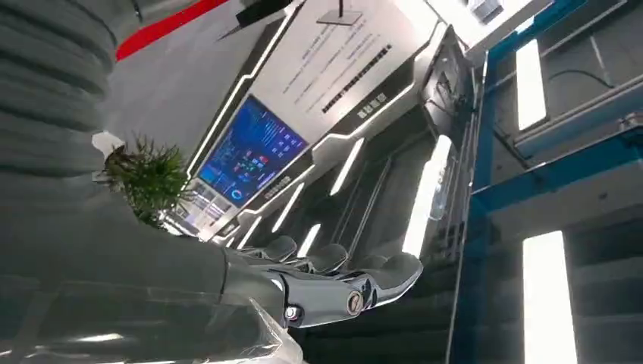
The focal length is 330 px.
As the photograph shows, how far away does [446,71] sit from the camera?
2934 millimetres

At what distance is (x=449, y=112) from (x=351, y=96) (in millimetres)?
2934

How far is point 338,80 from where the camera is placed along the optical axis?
5.429 m

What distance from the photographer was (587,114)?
1.908 metres

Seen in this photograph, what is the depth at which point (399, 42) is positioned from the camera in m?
4.743

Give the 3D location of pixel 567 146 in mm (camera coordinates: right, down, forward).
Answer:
(1573, -241, 2082)

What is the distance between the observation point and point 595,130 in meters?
1.965

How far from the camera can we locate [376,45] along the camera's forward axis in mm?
4866

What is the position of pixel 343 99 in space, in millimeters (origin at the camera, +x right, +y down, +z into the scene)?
(374, -1463, 5675)

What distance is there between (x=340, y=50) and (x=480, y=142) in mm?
3004

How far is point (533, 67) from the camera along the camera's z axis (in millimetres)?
2878

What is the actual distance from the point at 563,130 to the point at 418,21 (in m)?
3.333

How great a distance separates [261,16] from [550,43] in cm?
370.5

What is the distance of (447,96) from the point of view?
2860 mm

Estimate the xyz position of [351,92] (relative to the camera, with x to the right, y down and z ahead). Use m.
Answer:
(0.492, -1.541, 5.530)

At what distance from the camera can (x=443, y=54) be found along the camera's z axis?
2928mm
